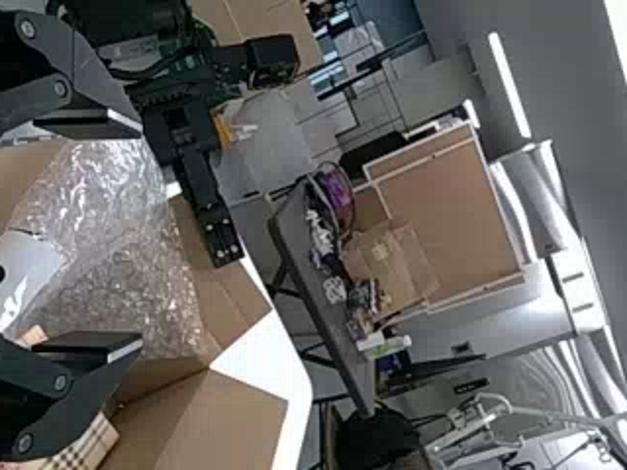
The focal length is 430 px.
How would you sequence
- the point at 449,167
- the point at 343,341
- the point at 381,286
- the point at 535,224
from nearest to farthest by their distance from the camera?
the point at 343,341, the point at 381,286, the point at 449,167, the point at 535,224

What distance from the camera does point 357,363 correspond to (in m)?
1.498

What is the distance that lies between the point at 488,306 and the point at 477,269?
1616 mm

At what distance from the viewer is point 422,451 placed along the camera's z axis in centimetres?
204.5

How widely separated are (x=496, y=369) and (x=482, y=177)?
104.71 inches

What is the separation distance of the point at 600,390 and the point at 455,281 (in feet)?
9.182

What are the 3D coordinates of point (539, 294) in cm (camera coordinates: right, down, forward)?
(249.6, 65.9, 460.9)

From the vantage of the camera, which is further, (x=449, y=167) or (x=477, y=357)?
(x=477, y=357)

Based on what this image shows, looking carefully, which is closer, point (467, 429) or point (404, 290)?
point (404, 290)

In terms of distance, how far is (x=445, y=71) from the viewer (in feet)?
17.261

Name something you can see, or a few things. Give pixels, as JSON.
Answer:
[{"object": "bubble wrap", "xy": [122, 235]}]

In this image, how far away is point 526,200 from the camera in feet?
14.323

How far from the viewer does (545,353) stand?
15.451 feet

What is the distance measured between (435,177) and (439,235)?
0.463 m

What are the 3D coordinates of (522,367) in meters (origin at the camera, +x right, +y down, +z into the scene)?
(2.370, 1.502, 4.749)

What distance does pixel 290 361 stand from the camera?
83.6 centimetres

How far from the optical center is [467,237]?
330.0 cm

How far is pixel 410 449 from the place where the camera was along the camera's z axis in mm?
1807
